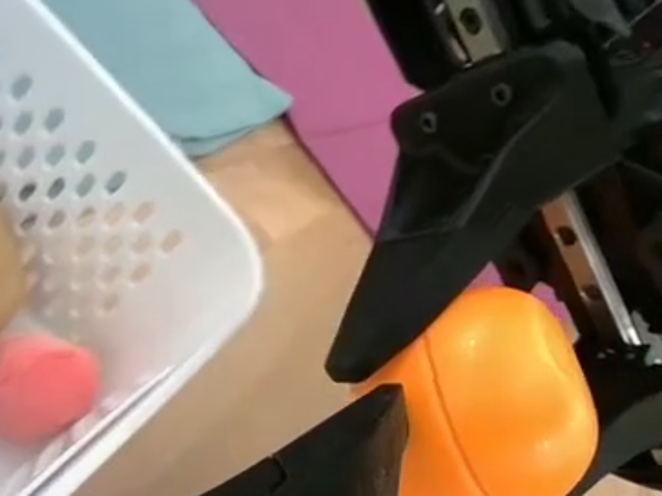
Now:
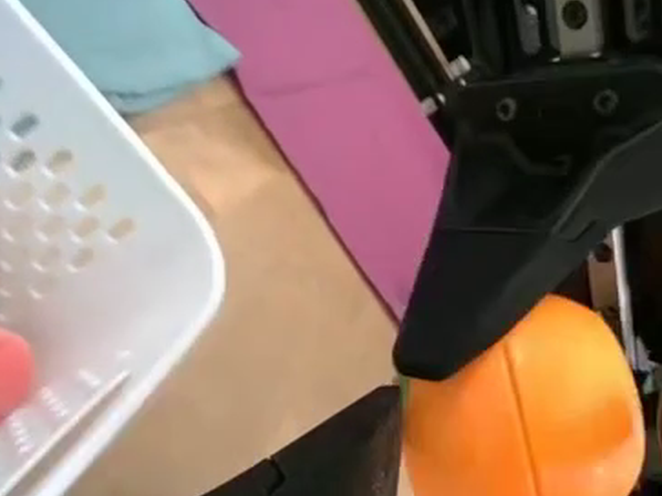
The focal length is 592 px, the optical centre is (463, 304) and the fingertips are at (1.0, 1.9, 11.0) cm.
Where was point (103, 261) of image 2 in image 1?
[156, 274]
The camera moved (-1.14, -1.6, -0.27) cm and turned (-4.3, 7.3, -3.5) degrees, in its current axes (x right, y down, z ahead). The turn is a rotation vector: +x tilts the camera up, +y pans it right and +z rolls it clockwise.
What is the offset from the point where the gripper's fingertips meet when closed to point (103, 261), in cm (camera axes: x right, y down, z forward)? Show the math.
Match in image 1: (156, 274)
Lens distortion: small
Without the rotation = (156, 274) rotated by (4.3, -7.3, 3.5) degrees = (54, 202)
Disparity in y = 202 - 261 = -59 px
Pixels from centre = 202 - 304 = -102 px
Depth = (focal length * move down - pixels from centre * move ahead) / disparity = (592 * (-1.6) - (-102) * (-0.27)) / (-59) = (-947.2 - 27.54) / (-59) = -974.74 / (-59) = 16.5 cm
Right of the camera: about -10.2 cm
Down from the camera: about -1.2 cm
Offset = (right, down, depth) - fingertips = (-10.2, -1.2, 16.5) - (1.0, 1.9, 11.0) = (-11.2, -3.1, 5.5) cm
Between the fingers? no
